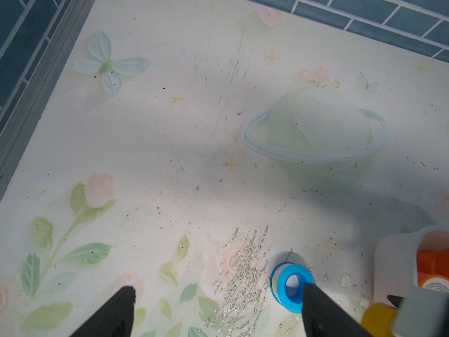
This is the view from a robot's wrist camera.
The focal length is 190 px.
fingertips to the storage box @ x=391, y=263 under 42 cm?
Yes

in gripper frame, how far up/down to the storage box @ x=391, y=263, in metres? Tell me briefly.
The gripper should go 0.119 m down.

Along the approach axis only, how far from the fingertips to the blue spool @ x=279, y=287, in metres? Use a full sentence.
Ignoring sideways offset, the blue spool @ x=279, y=287 is ahead of the fingertips along the tool axis by 0.097 m.

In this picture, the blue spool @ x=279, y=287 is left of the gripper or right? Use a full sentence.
From the hand's current position, the blue spool @ x=279, y=287 is to the right.

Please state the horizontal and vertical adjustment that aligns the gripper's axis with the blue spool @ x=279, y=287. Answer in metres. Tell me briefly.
Move 0.081 m right and 0.137 m down.

